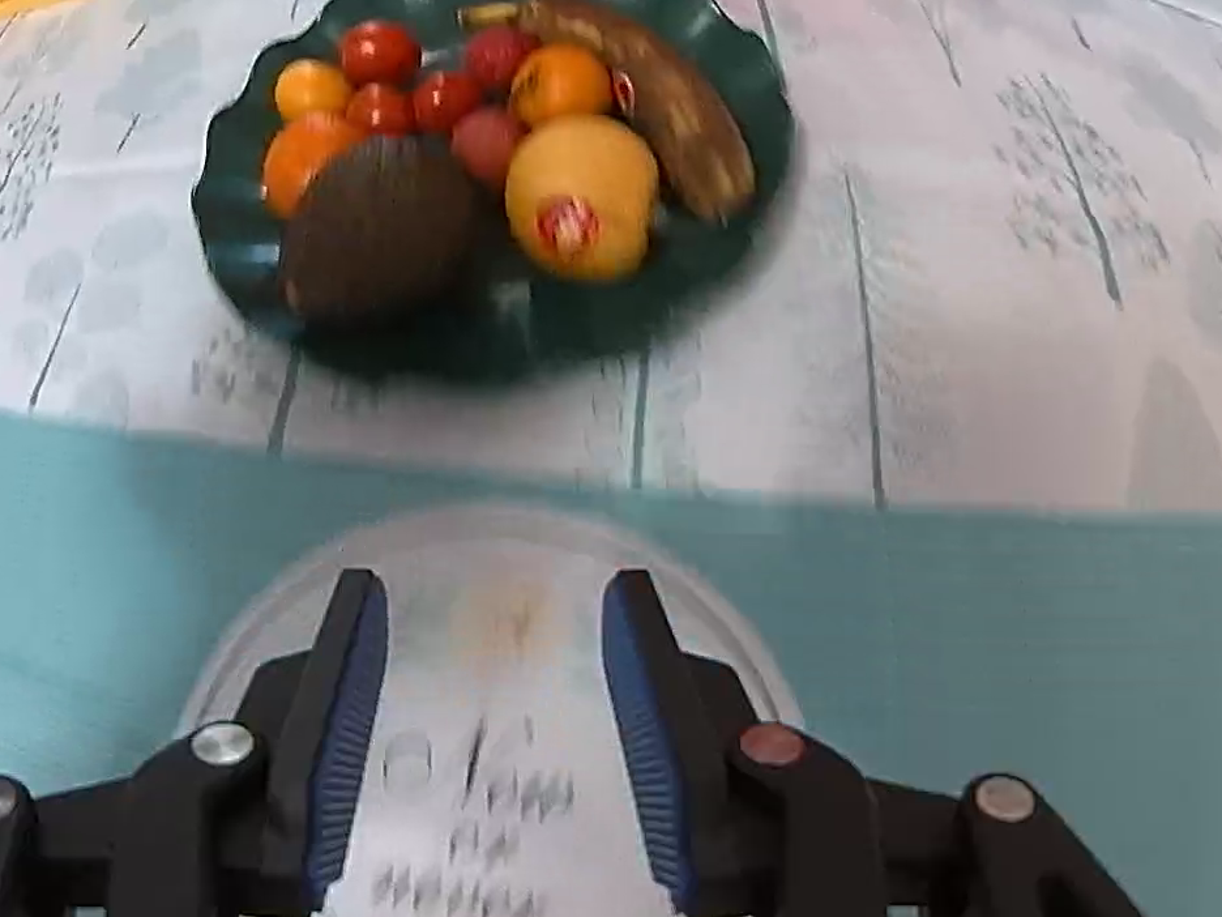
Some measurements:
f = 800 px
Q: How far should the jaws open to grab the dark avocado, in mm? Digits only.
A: 63
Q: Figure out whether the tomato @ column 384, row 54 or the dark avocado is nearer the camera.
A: dark avocado
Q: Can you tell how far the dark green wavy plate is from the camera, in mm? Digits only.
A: 279
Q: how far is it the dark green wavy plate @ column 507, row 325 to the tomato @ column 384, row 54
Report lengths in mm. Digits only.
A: 146
